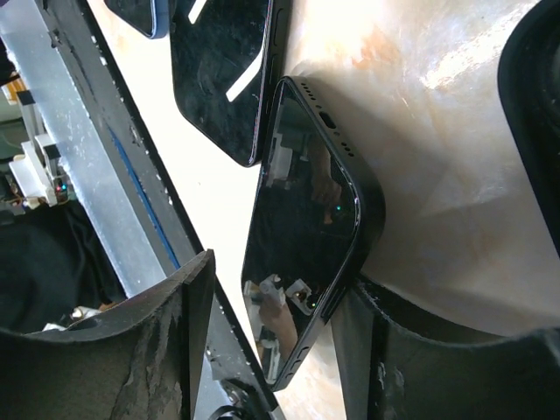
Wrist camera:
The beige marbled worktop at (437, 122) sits ninety-one millimetres from the camera.
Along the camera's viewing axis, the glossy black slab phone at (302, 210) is one hundred twenty-five millimetres out.
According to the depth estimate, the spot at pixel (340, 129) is one hundred nine millimetres from the camera.
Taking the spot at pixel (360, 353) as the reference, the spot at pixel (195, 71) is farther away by sixty-seven millimetres.
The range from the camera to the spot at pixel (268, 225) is one hundred fifty-one millimetres.
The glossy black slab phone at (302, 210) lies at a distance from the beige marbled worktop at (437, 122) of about fifty-three millimetres.
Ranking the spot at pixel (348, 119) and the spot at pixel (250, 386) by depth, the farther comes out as the spot at pixel (250, 386).
